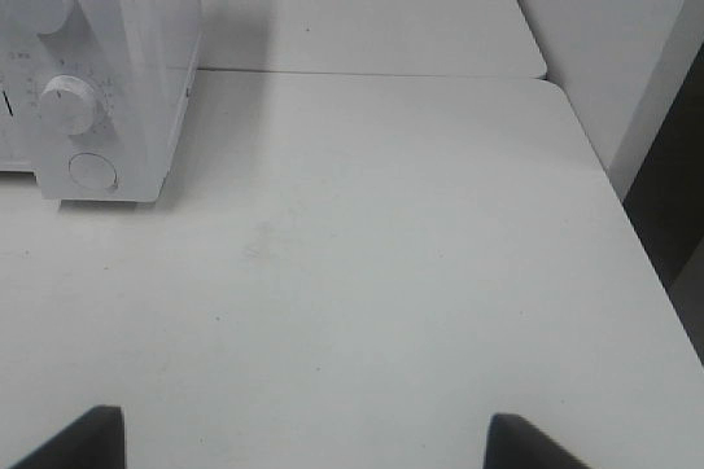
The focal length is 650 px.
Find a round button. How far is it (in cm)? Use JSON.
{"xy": [91, 171], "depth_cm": 50.5}
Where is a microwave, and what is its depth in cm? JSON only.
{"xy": [68, 91], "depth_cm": 44.0}
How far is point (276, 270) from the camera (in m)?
0.495
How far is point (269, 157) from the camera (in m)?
0.595
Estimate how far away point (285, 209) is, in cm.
54.5
